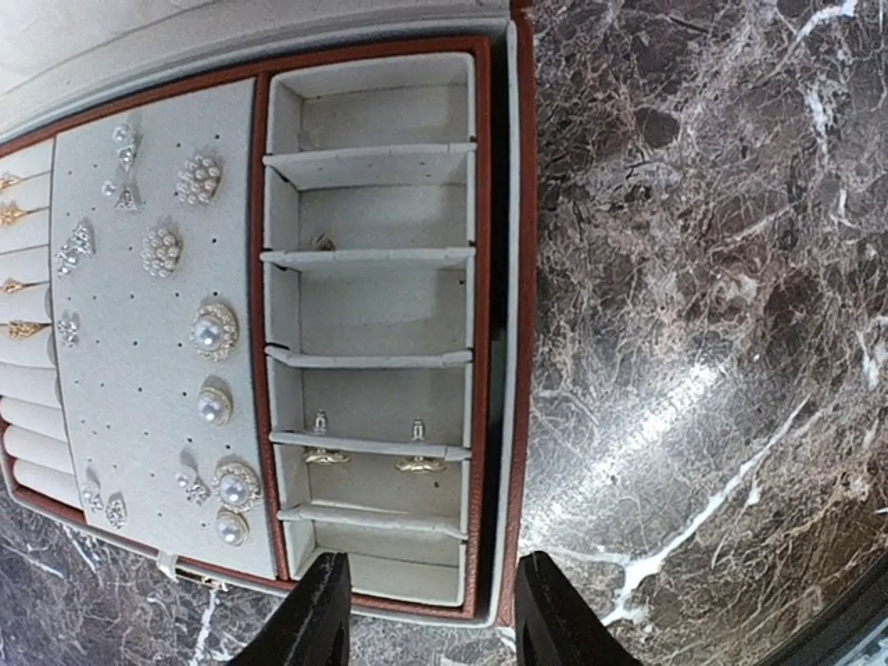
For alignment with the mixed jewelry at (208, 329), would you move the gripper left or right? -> The answer is left.
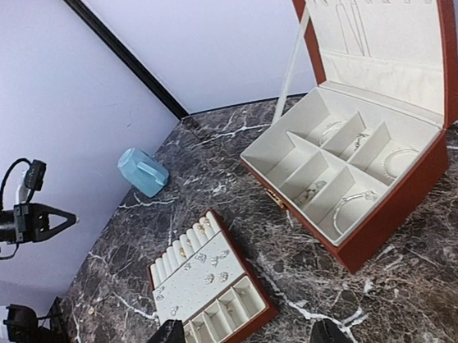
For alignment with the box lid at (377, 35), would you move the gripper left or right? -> The answer is right.
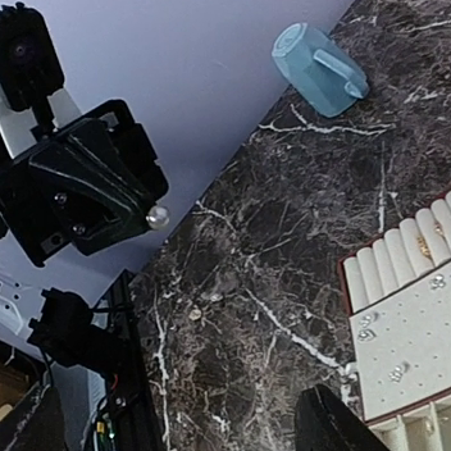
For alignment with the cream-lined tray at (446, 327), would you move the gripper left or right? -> The answer is right.
